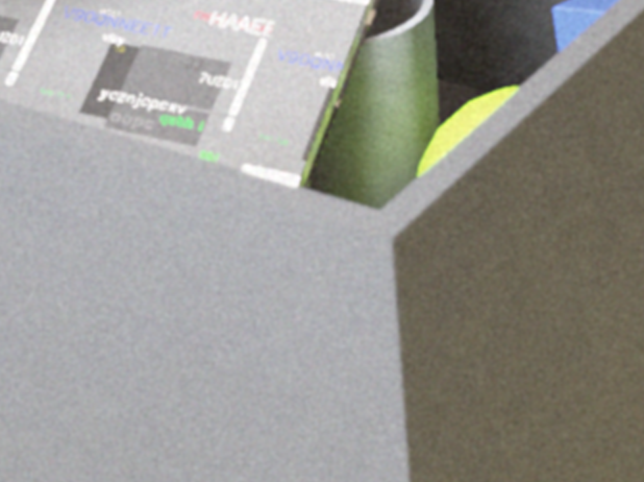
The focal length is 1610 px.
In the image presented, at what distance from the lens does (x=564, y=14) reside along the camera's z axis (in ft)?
1.858

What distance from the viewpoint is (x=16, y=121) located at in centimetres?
28.7

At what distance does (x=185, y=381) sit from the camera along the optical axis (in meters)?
0.295

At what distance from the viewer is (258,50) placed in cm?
54.6

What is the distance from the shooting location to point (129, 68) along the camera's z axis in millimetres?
549

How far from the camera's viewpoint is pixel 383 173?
590 mm
